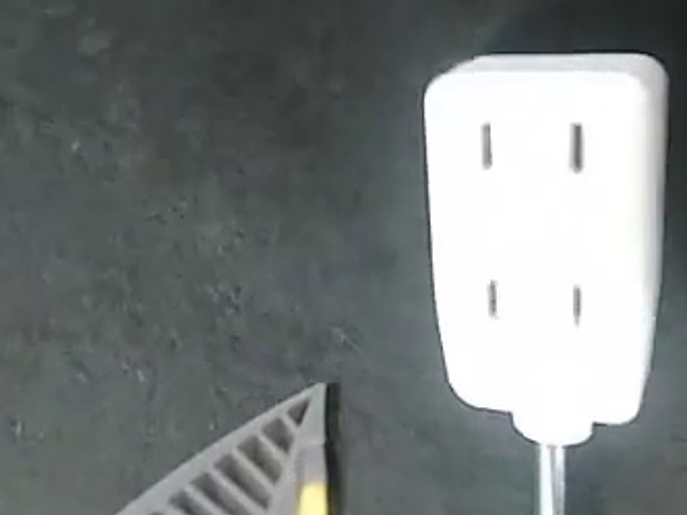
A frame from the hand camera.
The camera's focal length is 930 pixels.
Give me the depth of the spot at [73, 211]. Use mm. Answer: about 235mm
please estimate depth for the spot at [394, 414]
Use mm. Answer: about 201mm
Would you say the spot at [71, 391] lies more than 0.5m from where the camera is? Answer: nope
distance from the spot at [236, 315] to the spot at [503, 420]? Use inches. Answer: about 2.6in
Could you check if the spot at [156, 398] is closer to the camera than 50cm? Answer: yep
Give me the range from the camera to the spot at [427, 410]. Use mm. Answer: about 196mm
